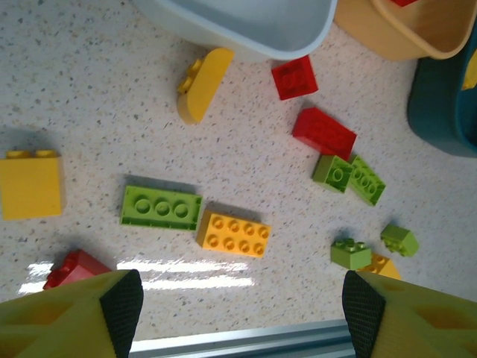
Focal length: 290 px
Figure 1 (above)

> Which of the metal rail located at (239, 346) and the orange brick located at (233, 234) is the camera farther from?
The metal rail.
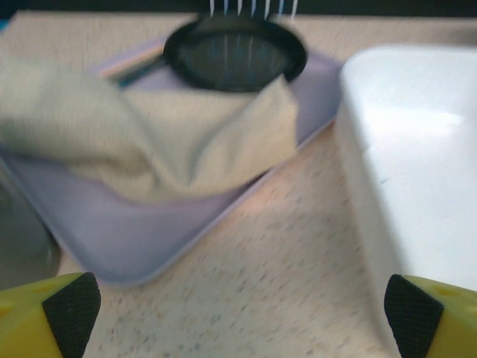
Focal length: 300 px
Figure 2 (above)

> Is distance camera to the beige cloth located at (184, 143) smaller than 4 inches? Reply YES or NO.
NO.
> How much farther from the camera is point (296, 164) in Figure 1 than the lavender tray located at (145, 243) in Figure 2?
4.1 inches.
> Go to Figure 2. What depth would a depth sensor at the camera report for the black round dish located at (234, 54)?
Roughly 12.8 inches.
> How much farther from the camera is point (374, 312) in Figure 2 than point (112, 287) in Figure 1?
4.1 inches.
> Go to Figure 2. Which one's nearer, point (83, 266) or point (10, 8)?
Point (83, 266).
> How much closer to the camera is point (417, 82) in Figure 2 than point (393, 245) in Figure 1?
4.4 inches.
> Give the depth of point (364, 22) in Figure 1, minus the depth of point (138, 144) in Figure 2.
3.0 inches.
